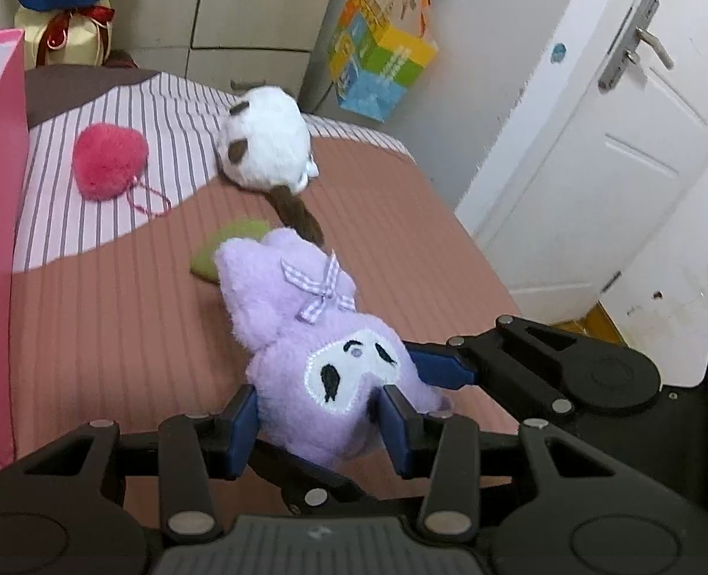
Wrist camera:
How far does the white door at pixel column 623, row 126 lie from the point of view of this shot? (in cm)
Depth: 75.3 centimetres.

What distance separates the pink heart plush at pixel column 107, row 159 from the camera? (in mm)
It's 258 millimetres away.

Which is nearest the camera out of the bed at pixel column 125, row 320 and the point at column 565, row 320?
The bed at pixel column 125, row 320 is the nearer one.

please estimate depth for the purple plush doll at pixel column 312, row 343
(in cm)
It's 15.9 centimetres away.

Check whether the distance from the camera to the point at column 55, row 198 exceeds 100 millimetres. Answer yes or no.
Yes

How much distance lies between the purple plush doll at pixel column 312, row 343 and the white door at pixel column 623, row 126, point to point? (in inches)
Estimated: 35.9 inches.

